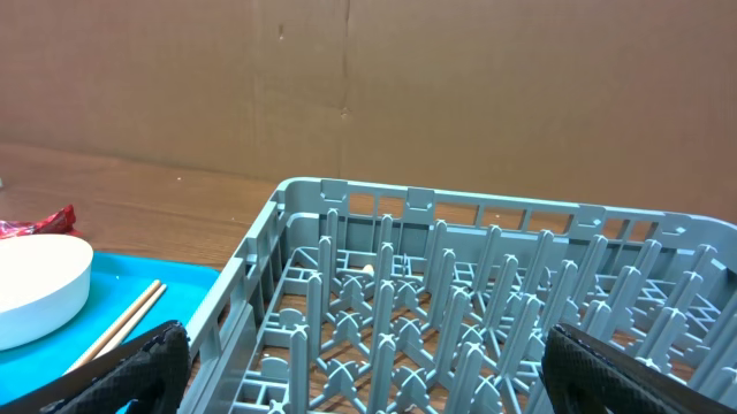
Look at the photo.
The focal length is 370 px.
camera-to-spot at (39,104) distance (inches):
27
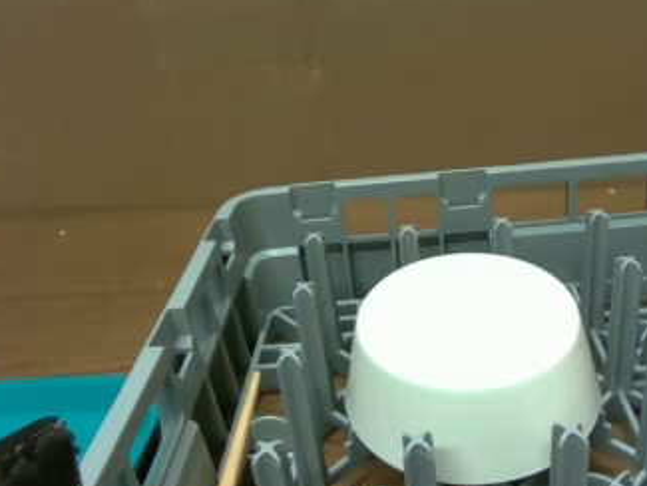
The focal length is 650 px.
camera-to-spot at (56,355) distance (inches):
19
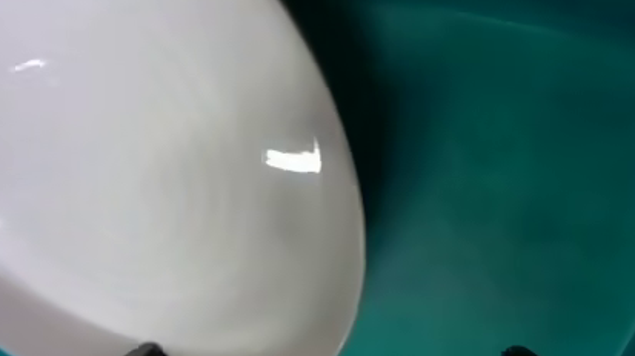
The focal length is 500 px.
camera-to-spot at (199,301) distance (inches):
6
